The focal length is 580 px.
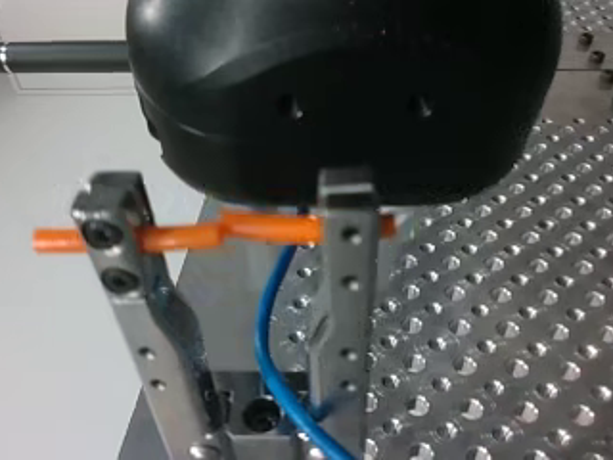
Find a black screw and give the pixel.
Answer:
(259,414)

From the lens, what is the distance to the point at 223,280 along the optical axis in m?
0.28

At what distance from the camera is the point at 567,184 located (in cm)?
32.7

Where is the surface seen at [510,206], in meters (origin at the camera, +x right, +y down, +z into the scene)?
(0.108, -0.013, 0.315)

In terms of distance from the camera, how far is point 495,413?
22.5cm

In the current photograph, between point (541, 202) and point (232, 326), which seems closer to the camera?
point (232, 326)

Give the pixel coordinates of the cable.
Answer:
(265, 326)

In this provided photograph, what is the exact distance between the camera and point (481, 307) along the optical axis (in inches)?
10.44

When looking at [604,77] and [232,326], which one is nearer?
[232,326]

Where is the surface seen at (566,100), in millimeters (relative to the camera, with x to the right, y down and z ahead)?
(170, -85, 395)

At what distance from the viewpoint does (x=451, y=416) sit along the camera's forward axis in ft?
0.73

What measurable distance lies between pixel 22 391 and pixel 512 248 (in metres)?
1.02

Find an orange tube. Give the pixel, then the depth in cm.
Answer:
(184, 230), 6.2 cm

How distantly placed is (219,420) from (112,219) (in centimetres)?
4.5

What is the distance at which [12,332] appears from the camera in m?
1.15

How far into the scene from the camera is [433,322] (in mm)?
258

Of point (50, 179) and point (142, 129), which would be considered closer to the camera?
point (50, 179)

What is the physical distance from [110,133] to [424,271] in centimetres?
157.4

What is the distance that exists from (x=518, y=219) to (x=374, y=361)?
11.9 cm

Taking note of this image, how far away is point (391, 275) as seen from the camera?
0.921ft
